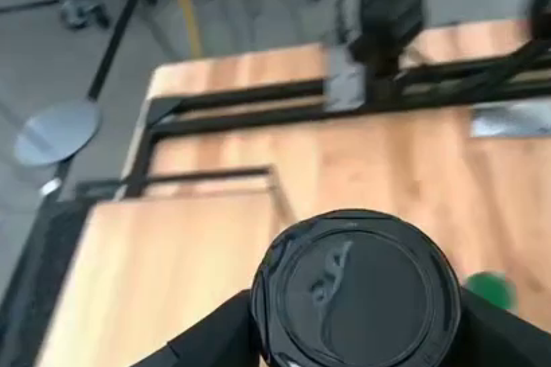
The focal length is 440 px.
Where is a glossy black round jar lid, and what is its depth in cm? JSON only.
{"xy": [355, 305], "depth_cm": 8.6}
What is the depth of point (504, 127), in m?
0.603
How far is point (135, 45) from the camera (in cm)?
226.1
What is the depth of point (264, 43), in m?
2.032
